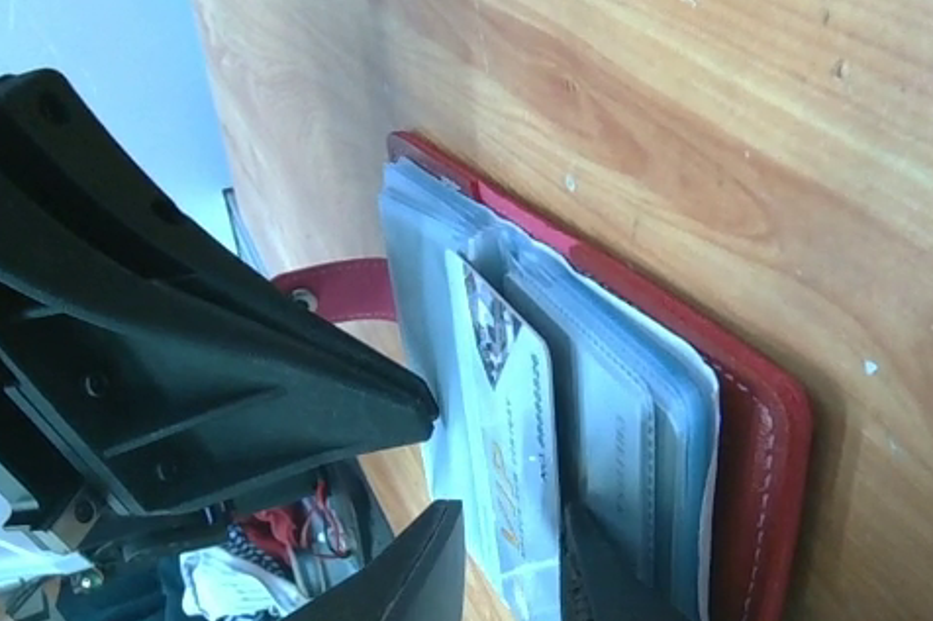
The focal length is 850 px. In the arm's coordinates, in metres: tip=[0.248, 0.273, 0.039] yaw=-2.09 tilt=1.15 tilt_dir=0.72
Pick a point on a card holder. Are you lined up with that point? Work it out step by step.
Card holder: at (342, 288)
Going straight down, the gripper lands at: (621, 486)
Gap right in the picture: about -0.132 m
Gap up in the picture: about -0.010 m (measured in the arm's xy plane; from this camera angle, the point appears above the landing spot)
Picture right, in the arm's axes = (cos(yaw), sin(yaw)) = (cos(-2.09), sin(-2.09)) = (-0.496, -0.868)
Picture up, in the arm's axes = (-sin(yaw), cos(yaw)) = (0.868, -0.496)
Move = gap right * picture right + gap up * picture up = -0.132 * (-0.496, -0.868) + (-0.010) * (0.868, -0.496) = (0.057, 0.120) m
Goal = tip + move = (0.248, 0.273) + (0.057, 0.120) = (0.305, 0.393) m
Distance to move = sqrt(0.057^2 + 0.120^2) = 0.133 m
Lined up (within 0.02 m)? 0.133 >= 0.02, so no
